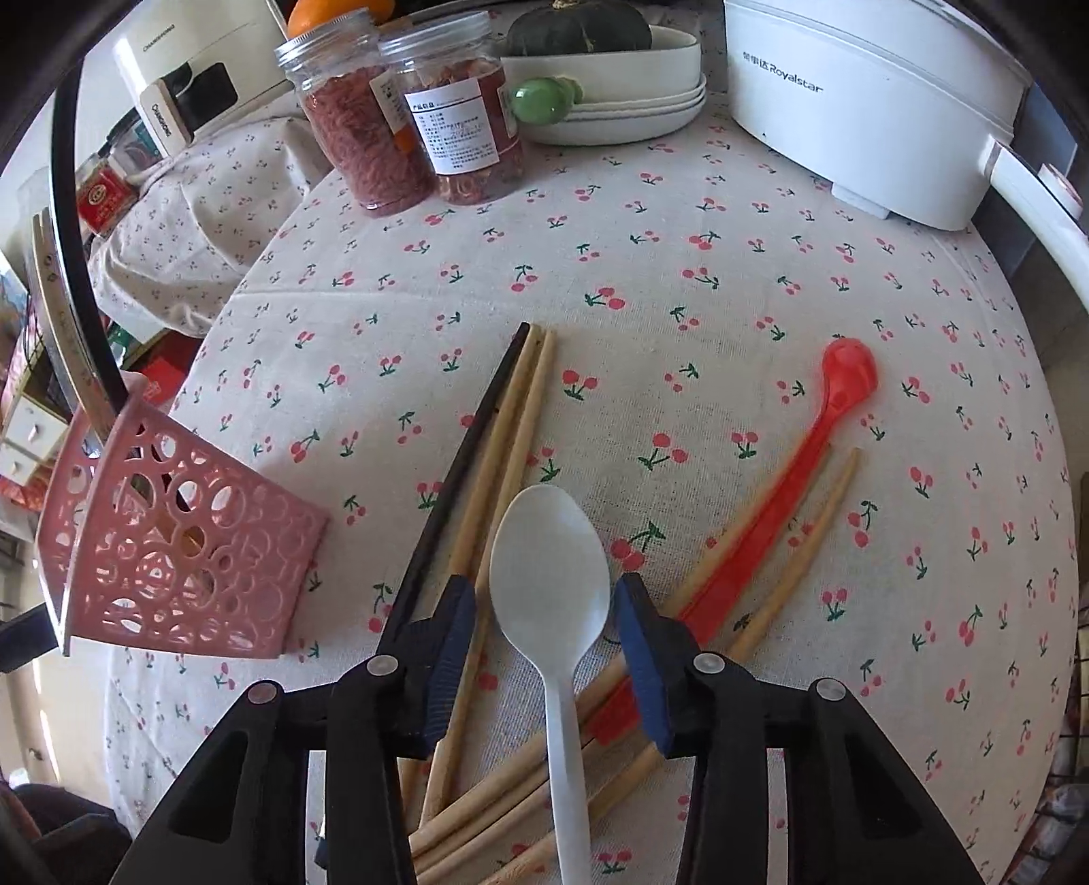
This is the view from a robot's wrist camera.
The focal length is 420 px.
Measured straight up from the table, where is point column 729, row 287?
approximately 0.0 centimeters

